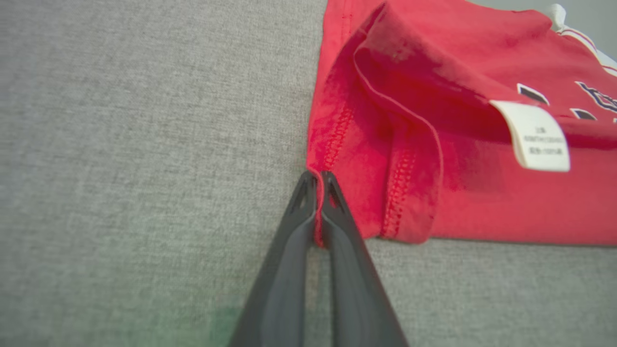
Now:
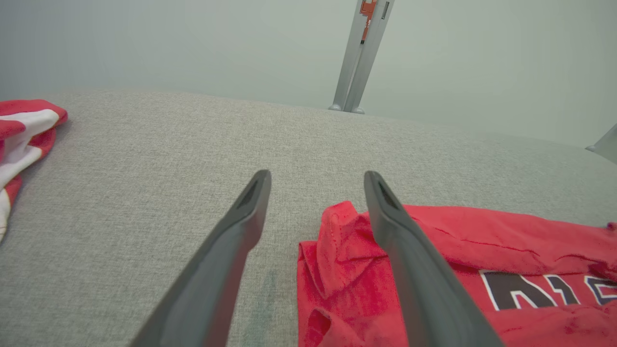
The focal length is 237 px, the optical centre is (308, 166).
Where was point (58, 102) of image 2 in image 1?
out of view
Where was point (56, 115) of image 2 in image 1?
out of view
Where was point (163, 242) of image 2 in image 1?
[157, 23]
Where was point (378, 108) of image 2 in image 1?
out of view
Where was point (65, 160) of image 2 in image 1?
out of view
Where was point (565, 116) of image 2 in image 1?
out of view
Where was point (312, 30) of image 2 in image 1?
out of view
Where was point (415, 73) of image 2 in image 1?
out of view
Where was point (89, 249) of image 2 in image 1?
[63, 21]
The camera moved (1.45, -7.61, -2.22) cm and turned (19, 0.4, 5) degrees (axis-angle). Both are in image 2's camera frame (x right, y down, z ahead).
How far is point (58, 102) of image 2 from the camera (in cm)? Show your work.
Same point in image 1: out of view, so can't triangulate
Depth by eye ~ 27.0 cm
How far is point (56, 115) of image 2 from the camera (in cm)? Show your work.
Same point in image 1: out of view, so can't triangulate
Depth by eye ~ 21.2 cm
